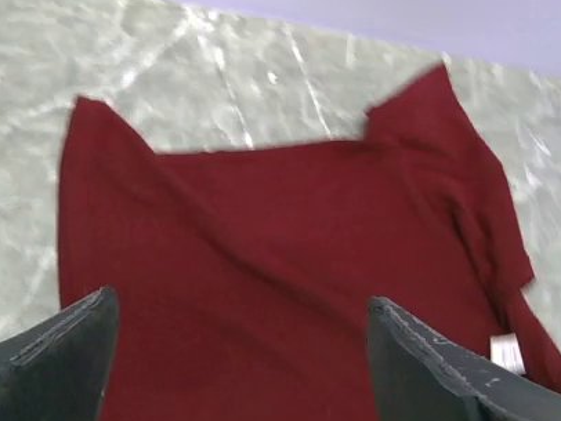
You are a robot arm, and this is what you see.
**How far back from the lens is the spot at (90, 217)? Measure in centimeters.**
Estimated at 44.5 centimeters.

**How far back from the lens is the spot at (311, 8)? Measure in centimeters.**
Estimated at 65.5 centimeters.

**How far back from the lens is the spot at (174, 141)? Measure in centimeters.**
Estimated at 51.7 centimeters.

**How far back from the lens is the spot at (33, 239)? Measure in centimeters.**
Estimated at 42.1 centimeters.

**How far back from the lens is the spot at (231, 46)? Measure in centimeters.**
Estimated at 60.4 centimeters.

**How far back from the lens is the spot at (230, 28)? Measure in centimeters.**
Estimated at 61.7 centimeters.

